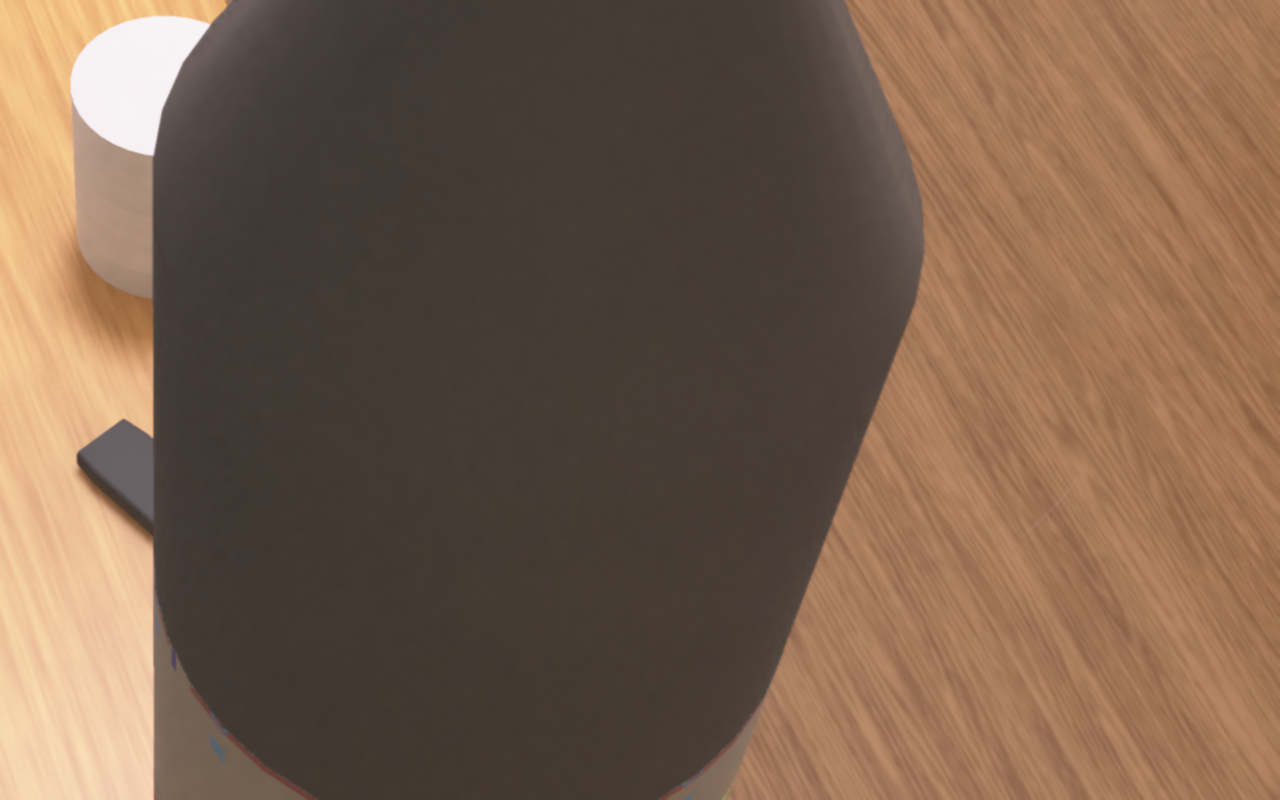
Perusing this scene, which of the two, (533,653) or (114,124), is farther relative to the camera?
(114,124)

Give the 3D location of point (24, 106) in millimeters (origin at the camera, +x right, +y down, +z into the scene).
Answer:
(-142, -68, 591)

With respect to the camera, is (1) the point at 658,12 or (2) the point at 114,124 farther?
(2) the point at 114,124

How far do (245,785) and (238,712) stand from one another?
1.7 centimetres

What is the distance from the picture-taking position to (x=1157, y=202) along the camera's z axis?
188.1 cm

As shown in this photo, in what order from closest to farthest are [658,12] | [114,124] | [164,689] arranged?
[658,12] → [164,689] → [114,124]

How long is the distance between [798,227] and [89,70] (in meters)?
0.307

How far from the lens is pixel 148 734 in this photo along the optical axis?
19.73 inches

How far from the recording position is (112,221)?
1.793ft

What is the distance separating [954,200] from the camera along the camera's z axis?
1852mm

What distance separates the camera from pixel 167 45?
0.544 m

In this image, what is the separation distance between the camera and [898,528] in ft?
5.487

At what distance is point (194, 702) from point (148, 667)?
0.178m

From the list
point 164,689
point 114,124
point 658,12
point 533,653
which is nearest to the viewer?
point 658,12

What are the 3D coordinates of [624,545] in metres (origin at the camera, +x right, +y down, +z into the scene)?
(-0.002, 0.016, 0.274)

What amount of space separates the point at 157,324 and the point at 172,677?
67mm

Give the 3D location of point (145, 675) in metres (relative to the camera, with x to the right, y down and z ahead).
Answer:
(-0.098, 0.055, 0.509)

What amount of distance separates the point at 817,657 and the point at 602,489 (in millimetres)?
1352

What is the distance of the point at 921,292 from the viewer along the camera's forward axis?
179.5 cm

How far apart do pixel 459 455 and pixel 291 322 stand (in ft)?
0.073

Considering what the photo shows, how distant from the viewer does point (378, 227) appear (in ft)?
0.841

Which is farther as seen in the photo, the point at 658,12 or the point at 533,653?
the point at 533,653

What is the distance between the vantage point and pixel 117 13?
612mm
